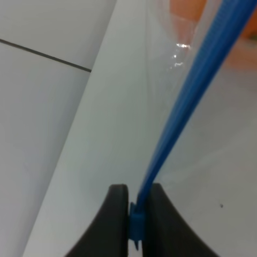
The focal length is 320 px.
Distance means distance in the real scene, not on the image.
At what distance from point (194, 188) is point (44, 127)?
292 mm

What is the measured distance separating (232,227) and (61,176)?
10.79 inches

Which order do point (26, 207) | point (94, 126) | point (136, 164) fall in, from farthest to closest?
point (26, 207), point (94, 126), point (136, 164)

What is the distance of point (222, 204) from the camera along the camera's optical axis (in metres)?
0.229

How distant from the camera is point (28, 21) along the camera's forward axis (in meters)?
0.422

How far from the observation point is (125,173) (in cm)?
32.2

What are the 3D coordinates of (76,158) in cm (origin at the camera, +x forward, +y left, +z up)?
(41.6, 6.6, -3.9)

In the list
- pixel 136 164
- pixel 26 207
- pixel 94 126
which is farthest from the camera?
pixel 26 207

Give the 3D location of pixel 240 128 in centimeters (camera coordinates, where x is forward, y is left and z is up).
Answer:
(22.8, -7.8, 0.0)

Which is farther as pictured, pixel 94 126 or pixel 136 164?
pixel 94 126

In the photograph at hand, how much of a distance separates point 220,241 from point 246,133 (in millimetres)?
75

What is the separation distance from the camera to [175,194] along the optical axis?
26.4 cm

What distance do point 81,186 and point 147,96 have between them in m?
0.146

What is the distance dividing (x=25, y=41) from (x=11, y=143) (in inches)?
5.84

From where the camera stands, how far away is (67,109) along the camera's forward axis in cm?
47.8

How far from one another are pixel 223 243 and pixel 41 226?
1.014 ft

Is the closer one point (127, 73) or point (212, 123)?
point (212, 123)

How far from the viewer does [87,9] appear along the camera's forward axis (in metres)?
0.436

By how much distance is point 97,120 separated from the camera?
0.392 m

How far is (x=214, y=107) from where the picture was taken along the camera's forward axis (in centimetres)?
24.9

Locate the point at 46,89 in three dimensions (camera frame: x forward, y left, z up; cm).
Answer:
(46.1, 11.6, 5.5)

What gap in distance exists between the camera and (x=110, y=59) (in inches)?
15.47

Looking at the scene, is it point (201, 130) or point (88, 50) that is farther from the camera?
point (88, 50)
